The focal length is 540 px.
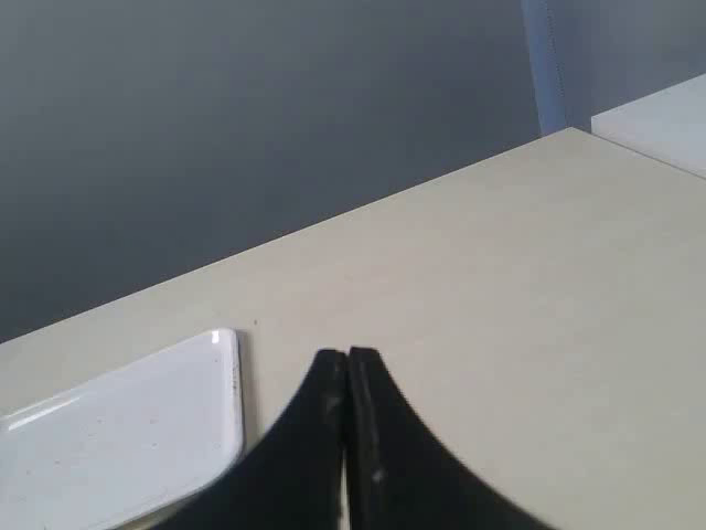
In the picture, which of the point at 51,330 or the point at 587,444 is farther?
the point at 51,330

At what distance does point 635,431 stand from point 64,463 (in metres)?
0.421

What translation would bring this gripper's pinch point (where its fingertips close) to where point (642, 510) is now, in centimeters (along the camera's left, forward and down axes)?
(-14.6, 15.5, 10.3)

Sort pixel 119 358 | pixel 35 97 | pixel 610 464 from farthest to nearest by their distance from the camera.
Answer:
1. pixel 35 97
2. pixel 119 358
3. pixel 610 464

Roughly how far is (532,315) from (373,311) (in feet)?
0.456

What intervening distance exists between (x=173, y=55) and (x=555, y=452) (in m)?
0.596

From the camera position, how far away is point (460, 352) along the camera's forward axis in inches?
16.31

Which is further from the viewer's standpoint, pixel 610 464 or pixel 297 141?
pixel 297 141

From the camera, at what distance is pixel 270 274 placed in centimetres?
61.7

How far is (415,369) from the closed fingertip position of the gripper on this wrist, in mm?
304

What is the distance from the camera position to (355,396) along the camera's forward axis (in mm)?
94

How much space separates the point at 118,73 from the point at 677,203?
62.4 centimetres

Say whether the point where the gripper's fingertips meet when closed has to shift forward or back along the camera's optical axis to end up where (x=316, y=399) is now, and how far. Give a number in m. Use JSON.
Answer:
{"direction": "back", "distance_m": 0.028}

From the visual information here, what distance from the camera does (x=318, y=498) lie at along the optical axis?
0.065m

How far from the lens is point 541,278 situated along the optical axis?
18.10 inches

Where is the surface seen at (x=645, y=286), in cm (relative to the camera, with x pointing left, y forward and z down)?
(-22.1, 41.3, 3.3)

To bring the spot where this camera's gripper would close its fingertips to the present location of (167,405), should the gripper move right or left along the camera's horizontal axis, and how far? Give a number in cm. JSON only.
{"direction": "left", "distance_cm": 15.7}

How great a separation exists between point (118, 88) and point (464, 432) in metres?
0.573

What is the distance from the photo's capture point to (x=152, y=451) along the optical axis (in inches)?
16.63

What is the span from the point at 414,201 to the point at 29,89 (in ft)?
1.588

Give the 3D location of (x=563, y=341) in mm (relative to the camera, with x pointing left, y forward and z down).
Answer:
(-151, 391, 71)

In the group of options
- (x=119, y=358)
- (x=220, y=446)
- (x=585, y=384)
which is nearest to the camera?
(x=585, y=384)

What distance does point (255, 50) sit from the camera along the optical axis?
0.678 m

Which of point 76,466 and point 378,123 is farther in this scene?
point 378,123

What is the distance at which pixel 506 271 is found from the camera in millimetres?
484

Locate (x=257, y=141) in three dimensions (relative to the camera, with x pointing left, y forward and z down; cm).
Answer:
(12.5, 72.0, -13.3)

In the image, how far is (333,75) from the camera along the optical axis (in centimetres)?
70.2
